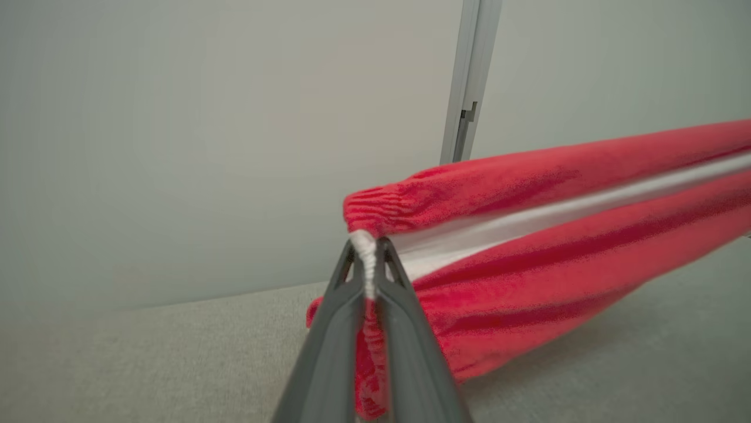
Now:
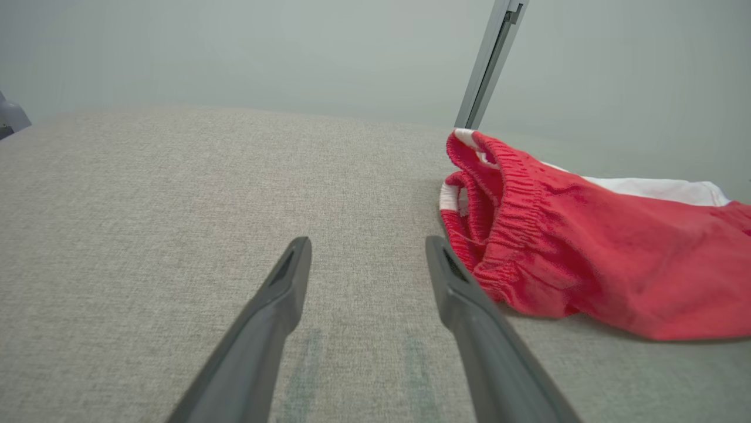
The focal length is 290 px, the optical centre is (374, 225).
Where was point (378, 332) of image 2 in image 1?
out of view
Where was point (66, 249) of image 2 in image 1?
out of view
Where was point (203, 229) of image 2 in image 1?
out of view
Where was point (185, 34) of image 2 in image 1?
[90, 212]
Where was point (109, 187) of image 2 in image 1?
out of view
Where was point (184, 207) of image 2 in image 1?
out of view
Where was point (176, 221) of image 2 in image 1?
out of view
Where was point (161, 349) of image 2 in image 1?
out of view
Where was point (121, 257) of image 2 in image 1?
out of view
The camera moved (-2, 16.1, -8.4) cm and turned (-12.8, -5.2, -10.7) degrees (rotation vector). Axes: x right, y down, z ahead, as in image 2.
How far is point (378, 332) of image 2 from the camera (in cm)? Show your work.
In image 1: out of view, so can't triangulate
Depth by eye ~ 14.7 cm
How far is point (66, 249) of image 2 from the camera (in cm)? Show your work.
In image 1: out of view, so can't triangulate
Depth by eye ~ 16.0 cm
